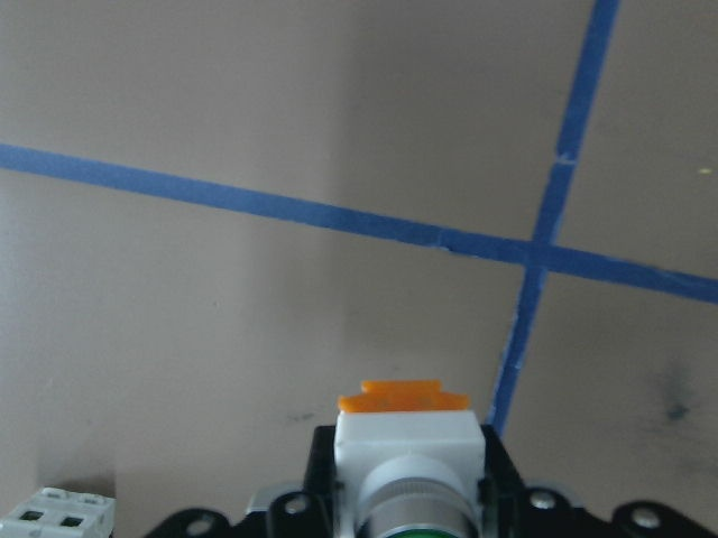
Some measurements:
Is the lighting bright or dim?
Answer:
Fairly dim
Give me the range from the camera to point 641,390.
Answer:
The depth of point 641,390 is 24.4 centimeters.
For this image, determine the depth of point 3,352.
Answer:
The distance between the lens and point 3,352 is 24.1 centimeters.
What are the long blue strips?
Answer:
Strips of tape
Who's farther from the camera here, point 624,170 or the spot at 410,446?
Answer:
Between point 624,170 and the spot at 410,446, the more distant from the lens is point 624,170.
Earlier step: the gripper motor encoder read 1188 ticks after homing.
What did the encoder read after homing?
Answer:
1188 ticks
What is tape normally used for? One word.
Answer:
Sticking
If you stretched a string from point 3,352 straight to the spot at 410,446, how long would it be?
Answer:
Measured point to point, point 3,352 and the spot at 410,446 are 21.2 centimeters apart.
